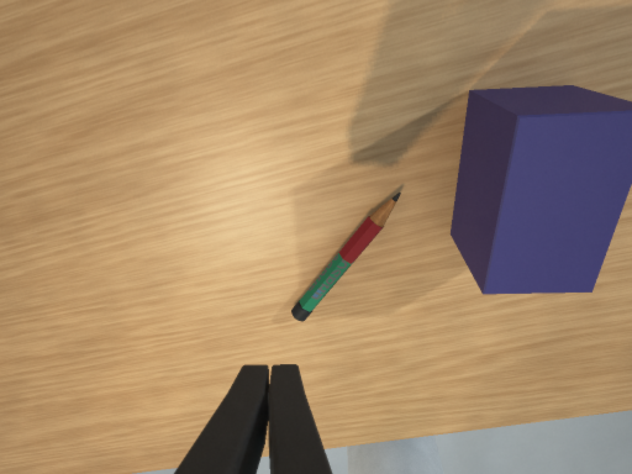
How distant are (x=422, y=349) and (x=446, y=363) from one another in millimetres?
21

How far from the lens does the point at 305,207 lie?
0.214 m

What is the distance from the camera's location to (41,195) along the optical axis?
0.216 metres

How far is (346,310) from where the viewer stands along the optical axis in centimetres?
24.8

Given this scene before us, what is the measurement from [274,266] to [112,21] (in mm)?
144

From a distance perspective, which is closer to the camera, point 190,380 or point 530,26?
point 530,26

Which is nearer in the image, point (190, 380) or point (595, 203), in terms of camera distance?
point (595, 203)

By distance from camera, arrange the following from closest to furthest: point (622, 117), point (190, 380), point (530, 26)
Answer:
1. point (622, 117)
2. point (530, 26)
3. point (190, 380)

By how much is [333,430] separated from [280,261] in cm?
16.1

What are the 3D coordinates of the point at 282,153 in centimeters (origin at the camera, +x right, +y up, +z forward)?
(-1.7, 4.3, 19.9)

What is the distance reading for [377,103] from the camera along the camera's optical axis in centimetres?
18.5

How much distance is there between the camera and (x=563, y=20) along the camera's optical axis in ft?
0.544

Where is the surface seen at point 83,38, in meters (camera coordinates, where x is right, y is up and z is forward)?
(-0.105, 0.090, 0.177)

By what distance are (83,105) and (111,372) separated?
0.191m

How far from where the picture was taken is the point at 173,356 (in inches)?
10.77

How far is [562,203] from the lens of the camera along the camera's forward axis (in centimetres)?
14.7

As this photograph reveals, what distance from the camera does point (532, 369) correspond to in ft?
0.875

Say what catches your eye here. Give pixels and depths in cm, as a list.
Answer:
- pencil [343, 259]: 21.7 cm
- block [541, 187]: 14.4 cm
